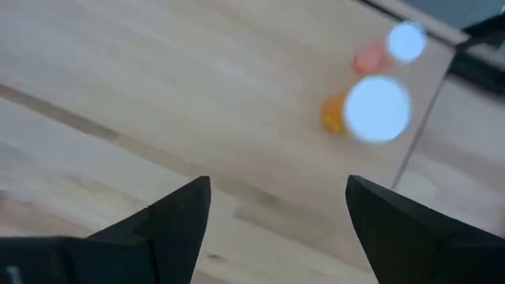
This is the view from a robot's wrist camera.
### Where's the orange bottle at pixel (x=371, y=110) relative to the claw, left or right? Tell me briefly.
To reach the orange bottle at pixel (x=371, y=110), the hand has to go right.

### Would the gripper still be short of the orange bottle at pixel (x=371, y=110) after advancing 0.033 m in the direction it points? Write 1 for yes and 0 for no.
1

